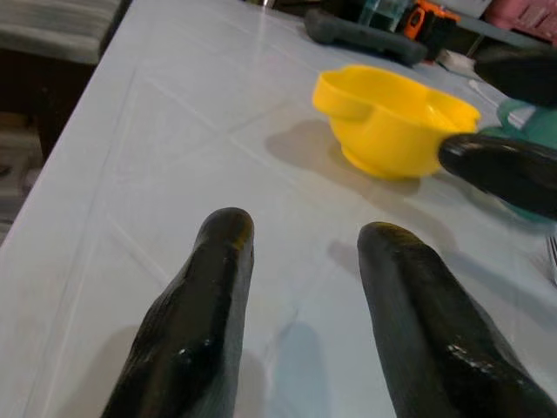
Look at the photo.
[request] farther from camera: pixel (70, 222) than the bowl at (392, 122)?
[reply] no
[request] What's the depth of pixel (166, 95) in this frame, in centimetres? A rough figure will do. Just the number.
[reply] 27
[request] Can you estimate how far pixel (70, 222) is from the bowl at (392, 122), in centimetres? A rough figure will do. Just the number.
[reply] 18
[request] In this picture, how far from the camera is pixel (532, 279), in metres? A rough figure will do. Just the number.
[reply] 0.22
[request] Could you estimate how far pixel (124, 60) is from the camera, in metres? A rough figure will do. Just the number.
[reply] 0.30
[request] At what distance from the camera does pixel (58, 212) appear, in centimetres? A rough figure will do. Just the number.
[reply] 16
